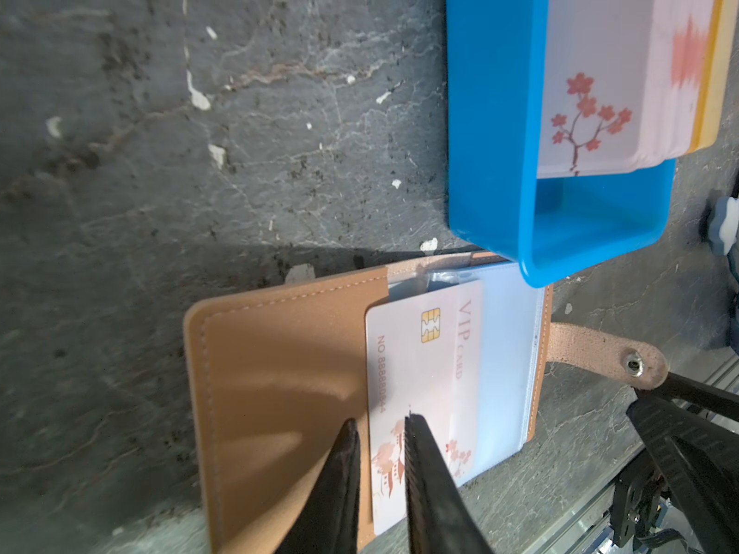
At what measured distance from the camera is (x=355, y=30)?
0.089 m

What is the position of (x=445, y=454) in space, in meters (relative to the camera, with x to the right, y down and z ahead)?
(0.032, 0.070, 0.132)

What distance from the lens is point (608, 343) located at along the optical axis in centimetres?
14.3

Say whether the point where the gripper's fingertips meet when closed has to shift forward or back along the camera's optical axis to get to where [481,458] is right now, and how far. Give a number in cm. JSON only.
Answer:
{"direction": "forward", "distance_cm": 5.2}

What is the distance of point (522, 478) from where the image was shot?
187mm

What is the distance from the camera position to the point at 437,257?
0.120 metres

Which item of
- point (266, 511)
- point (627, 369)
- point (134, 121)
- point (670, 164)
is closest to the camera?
point (134, 121)

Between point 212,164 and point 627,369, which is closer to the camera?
point 212,164

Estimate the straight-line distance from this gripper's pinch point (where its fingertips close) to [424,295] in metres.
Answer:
0.045

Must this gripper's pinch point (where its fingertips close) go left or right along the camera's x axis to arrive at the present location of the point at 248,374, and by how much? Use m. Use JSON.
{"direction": "left", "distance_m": 0.036}

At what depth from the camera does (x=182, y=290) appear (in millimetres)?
83

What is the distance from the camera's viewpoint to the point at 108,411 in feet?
0.267

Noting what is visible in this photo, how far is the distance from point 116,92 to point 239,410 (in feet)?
0.245

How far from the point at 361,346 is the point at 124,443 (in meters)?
0.065

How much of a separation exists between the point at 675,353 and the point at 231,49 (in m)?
0.399

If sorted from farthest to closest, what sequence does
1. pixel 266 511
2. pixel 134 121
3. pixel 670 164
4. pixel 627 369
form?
pixel 627 369, pixel 670 164, pixel 266 511, pixel 134 121

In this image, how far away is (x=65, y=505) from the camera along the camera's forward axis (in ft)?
0.268

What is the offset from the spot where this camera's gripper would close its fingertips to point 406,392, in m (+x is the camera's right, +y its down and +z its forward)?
(0.009, -0.008, 0.016)

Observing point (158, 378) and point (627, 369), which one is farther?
point (627, 369)

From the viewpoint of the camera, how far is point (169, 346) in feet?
0.277

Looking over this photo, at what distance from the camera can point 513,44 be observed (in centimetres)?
7.6

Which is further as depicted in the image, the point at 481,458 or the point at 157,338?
the point at 481,458

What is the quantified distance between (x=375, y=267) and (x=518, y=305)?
0.249ft

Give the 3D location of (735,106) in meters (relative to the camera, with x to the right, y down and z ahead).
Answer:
(0.312, -0.135, 0.243)

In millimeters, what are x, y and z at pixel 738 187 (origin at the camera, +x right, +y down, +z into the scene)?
(359, -81, 280)

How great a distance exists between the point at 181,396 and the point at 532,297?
140mm

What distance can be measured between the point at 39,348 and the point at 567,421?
25.1cm
